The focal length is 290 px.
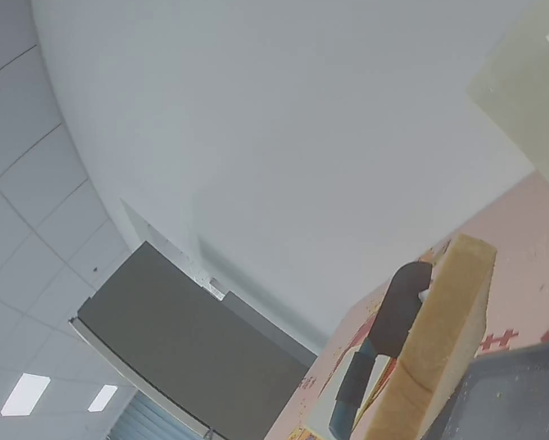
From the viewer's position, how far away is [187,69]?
2.560ft

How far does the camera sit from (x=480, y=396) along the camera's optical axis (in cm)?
14.7

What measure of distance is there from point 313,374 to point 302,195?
1.655 ft

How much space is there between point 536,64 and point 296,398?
0.881 meters

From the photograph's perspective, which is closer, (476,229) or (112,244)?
(476,229)

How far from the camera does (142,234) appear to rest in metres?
2.677

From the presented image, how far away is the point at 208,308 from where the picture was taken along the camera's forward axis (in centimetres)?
131.7

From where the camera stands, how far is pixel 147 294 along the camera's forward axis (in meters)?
1.307

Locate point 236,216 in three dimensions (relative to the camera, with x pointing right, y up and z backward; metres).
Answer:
(-0.138, 0.016, -1.130)

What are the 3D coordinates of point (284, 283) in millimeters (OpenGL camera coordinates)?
(35, -265, -1254)

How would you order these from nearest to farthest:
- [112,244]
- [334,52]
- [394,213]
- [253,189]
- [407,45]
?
[407,45] < [334,52] < [394,213] < [253,189] < [112,244]

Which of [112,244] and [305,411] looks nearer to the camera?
[305,411]

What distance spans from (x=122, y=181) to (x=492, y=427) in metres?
2.068

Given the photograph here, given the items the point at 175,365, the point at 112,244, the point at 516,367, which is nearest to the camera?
the point at 516,367

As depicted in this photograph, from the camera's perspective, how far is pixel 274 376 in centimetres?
118.8

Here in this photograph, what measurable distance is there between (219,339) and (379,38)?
3.986 ft

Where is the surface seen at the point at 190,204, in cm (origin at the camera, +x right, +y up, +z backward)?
(-36.8, 7.5, -135.5)

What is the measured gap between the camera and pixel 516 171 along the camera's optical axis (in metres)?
0.362

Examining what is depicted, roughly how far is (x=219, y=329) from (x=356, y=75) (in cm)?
113.3

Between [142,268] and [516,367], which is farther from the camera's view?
[142,268]

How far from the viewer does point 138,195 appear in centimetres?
180.6

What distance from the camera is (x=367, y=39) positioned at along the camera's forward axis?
42.3cm

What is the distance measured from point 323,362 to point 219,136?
0.705m
